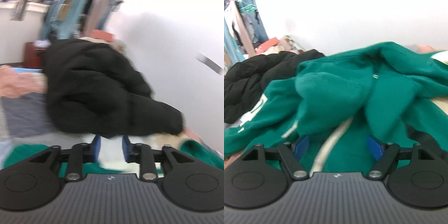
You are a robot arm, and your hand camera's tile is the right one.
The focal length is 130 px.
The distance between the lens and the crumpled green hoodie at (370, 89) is 25.7 centimetres.
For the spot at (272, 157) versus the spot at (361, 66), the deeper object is the spot at (361, 66).
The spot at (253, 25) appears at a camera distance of 116.3 centimetres.
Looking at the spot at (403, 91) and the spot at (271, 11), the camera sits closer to the spot at (403, 91).
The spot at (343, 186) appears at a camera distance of 5.1 centimetres.
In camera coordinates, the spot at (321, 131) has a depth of 21.3 centimetres.
